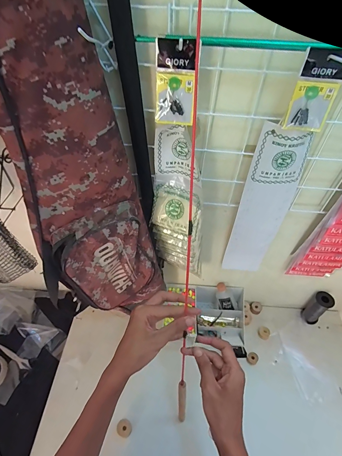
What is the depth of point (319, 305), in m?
0.76
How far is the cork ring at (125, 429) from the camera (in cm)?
61.5
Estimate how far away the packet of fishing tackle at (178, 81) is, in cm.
33.5
